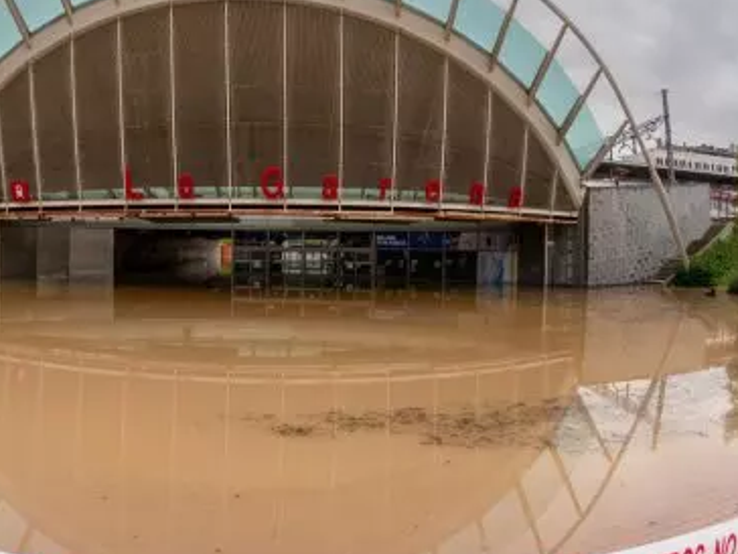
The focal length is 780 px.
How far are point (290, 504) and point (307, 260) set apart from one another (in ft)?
96.3

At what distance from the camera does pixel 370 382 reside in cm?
1319

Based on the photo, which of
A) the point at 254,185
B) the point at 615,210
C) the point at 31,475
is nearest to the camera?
the point at 31,475

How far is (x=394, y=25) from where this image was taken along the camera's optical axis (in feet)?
90.6

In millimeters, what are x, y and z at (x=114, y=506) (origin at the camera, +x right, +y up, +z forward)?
(-2261, -2044, 6714)

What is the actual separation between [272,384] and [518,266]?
25.2 metres

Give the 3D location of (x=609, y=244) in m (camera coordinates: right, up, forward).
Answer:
(10.36, 1.44, 35.83)

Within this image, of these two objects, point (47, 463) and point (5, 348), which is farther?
point (5, 348)

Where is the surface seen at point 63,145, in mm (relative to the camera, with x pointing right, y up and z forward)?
(-11946, 5185, 29131)

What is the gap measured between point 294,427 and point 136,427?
200cm

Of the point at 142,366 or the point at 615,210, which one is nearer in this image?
the point at 142,366

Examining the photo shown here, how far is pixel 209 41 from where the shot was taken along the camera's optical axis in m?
27.3

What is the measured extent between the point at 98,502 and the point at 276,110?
22523 mm

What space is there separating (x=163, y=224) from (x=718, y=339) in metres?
25.4

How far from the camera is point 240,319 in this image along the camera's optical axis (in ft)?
72.5

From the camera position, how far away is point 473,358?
52.6 ft

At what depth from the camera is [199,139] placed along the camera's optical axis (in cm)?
2804

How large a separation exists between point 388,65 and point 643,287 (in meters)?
15.9

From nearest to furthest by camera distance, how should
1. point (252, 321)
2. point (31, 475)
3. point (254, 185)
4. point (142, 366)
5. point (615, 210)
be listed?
point (31, 475), point (142, 366), point (252, 321), point (254, 185), point (615, 210)

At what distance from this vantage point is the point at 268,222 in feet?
115

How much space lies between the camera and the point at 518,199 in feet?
102

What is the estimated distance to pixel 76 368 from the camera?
44.1ft

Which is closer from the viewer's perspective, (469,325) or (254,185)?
(469,325)
